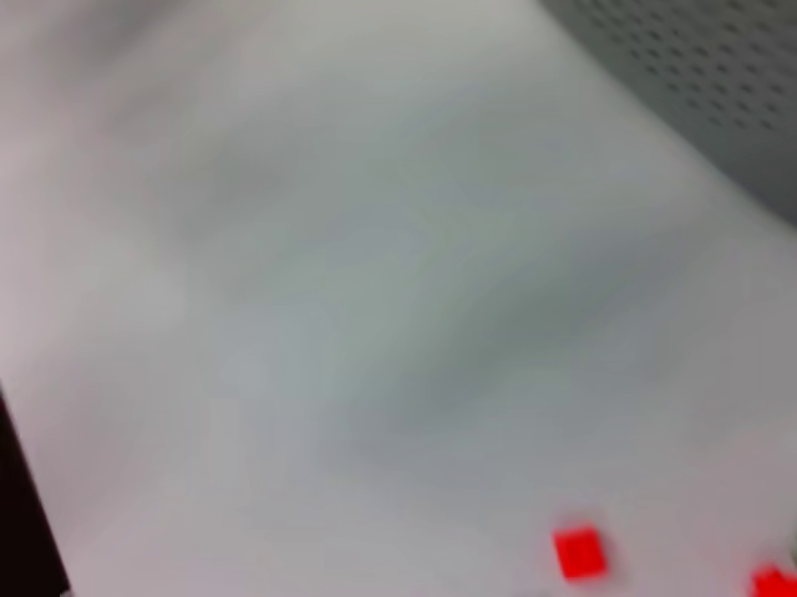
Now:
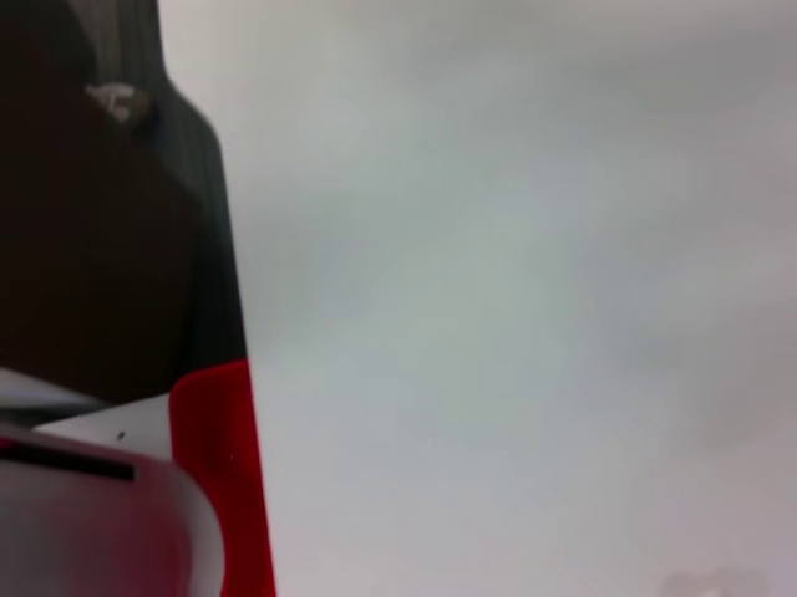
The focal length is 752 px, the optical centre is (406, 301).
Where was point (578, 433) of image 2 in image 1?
[355, 509]
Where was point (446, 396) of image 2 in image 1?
[234, 517]
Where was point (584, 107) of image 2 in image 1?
[288, 214]
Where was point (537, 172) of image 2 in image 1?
[264, 283]
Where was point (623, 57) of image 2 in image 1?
[308, 162]
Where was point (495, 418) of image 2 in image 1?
[281, 522]
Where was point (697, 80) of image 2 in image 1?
[373, 162]
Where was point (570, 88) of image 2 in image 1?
[273, 201]
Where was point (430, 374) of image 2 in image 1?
[215, 502]
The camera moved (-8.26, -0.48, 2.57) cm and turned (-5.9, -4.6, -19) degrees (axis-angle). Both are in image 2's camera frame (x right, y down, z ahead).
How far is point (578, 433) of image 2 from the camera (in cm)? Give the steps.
Match in image 1: (355, 509)
Lens distortion: small
Without the rotation = (355, 509) rotated by (5.9, 4.6, 19) degrees = (364, 411)
Shift in x = 364 - 578 = -214 px
Pixels from centre = 364 - 406 = -42 px
Depth = (focal length × move right - pixels from centre × move ahead) / shift = (752 × (-8.26) - (-42) × 2.57) / (-214) = (-6211.52 - (-107.94)) / (-214) = -6103.58 / (-214) = 28.5 cm
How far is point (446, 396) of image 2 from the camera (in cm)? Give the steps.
Match in image 1: (234, 517)
Lens distortion: small
Without the rotation = (234, 517) rotated by (5.9, 4.6, 19) degrees = (252, 379)
Shift in x = 252 - 446 = -194 px
Pixels from centre = 252 - 406 = -154 px
Depth = (focal length × move right - pixels from centre × move ahead) / shift = (752 × (-8.26) - (-154) × 2.57) / (-194) = (-6211.52 - (-395.78)) / (-194) = -5815.74 / (-194) = 30.0 cm
